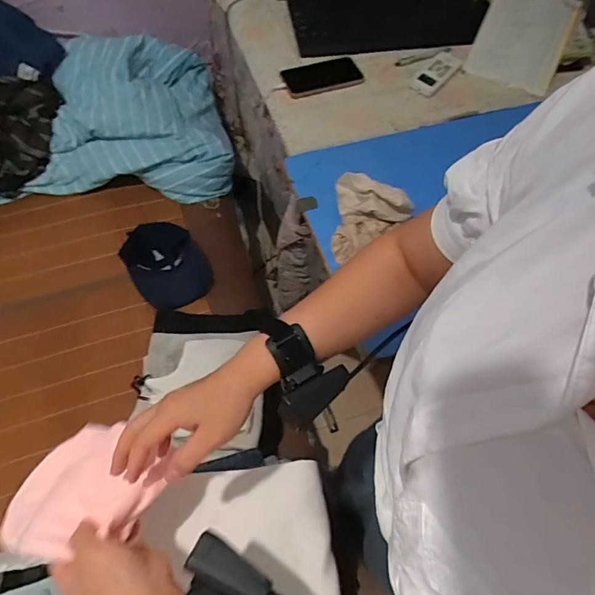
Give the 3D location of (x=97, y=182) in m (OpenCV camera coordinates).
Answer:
(-0.510, -0.293, 1.165)

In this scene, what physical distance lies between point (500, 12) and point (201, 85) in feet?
2.586

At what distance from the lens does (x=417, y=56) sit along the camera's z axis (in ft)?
3.223

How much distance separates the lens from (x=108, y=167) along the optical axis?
45.24 inches

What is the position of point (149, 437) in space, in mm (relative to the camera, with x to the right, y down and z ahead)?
(-124, 118, 383)

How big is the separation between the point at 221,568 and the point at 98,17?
1.500m

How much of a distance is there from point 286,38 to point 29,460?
100.9 centimetres

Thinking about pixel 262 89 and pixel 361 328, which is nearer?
pixel 361 328

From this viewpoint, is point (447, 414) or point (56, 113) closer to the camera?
point (447, 414)

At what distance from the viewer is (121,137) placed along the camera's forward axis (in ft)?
3.707

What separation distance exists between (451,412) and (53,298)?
103.3 centimetres

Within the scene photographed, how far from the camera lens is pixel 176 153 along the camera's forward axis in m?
1.146

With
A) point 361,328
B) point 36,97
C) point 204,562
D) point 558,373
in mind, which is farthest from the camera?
point 36,97

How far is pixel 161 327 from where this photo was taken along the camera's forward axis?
0.973 m

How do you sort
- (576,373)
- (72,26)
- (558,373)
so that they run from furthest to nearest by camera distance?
1. (72,26)
2. (558,373)
3. (576,373)

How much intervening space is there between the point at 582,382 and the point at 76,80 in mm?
1325

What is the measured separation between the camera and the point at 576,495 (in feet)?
0.619

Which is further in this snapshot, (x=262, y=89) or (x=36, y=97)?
(x=36, y=97)

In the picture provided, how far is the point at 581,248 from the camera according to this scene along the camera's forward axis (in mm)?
223

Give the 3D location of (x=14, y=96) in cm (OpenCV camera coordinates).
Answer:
(-67.8, -48.2, 109.3)

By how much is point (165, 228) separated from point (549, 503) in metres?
1.031

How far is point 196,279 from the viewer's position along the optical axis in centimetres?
109.1

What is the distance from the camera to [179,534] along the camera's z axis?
50.0 centimetres
